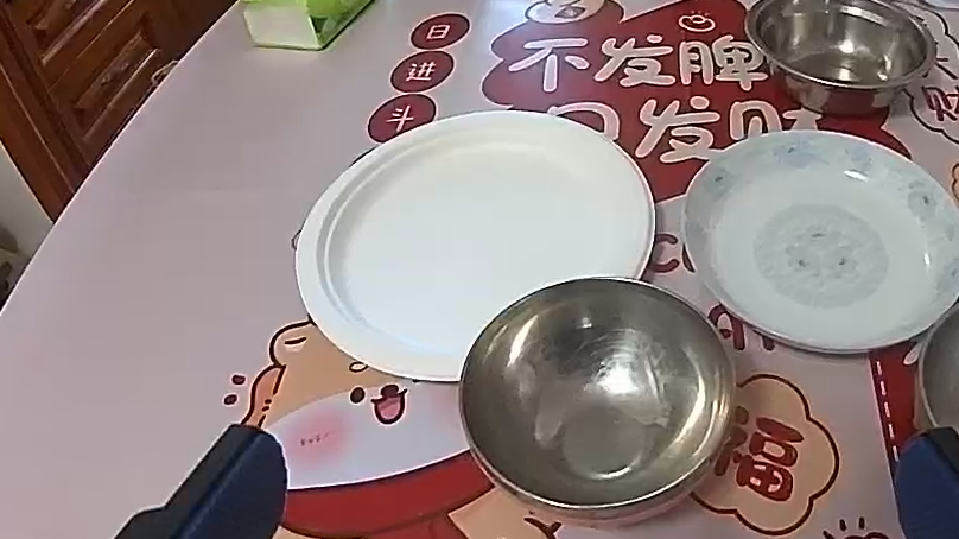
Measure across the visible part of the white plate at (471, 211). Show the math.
True size: about 23.0 cm
Edges: (314, 321), (620, 148)
Size in pixels = sqrt((620 - 314)^2 + (321 - 148)^2) = 352 px
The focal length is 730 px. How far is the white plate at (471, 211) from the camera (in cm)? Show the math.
Depth = focal length * true size / size in pixels = 730 * 23.0 / 352 = 47.7 cm
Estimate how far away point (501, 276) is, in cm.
44.8
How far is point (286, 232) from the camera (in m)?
0.493
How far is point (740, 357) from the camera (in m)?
0.393
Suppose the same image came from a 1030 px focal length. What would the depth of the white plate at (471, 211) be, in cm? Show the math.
Depth = focal length * true size / size in pixels = 1030 * 23.0 / 352 = 67.3 cm
